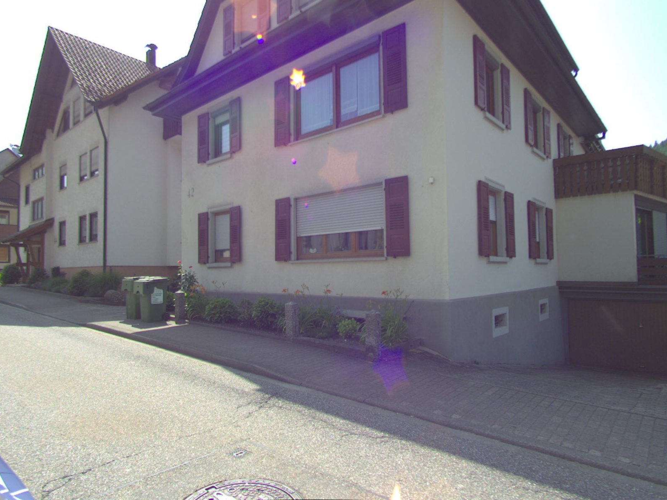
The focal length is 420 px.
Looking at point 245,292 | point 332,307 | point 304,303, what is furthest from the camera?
point 245,292

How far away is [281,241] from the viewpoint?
9.99 metres

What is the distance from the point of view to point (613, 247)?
12615 mm

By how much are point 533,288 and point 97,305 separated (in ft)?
45.7

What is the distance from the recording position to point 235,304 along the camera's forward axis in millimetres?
10084

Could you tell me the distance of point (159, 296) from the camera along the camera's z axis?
10027 mm

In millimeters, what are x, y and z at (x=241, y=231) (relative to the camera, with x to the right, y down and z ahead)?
(-2491, -496, 11098)

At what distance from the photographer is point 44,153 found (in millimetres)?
21884

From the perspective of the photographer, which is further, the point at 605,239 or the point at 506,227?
the point at 605,239

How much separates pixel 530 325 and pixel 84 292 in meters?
15.5

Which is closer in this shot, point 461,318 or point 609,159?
point 461,318

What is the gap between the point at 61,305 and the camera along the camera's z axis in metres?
14.0

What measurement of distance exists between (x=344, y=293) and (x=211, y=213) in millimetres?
5468

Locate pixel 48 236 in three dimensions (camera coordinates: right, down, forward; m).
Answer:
(-15.23, -0.68, 21.53)

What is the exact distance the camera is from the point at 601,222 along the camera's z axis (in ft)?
42.0

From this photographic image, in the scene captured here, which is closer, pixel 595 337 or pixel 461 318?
pixel 461 318

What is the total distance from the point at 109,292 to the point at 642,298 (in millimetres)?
17090

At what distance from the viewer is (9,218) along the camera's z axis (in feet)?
107

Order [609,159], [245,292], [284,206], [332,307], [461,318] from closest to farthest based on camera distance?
1. [461,318]
2. [332,307]
3. [284,206]
4. [245,292]
5. [609,159]

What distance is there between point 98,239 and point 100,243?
35cm

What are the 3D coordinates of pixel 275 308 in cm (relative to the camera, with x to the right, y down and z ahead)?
(-120, 117, 857)

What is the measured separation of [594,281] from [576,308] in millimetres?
983

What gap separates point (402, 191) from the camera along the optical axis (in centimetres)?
792
